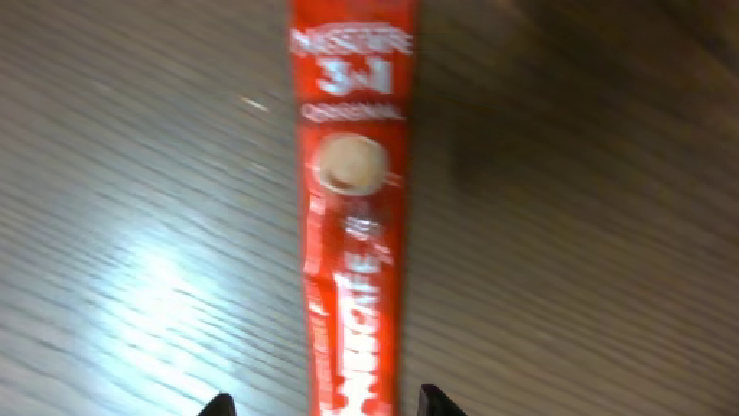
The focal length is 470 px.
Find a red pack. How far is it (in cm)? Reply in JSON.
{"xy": [351, 36], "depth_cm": 12.6}
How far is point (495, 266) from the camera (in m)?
0.148
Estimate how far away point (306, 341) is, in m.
0.157
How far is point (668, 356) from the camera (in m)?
0.156
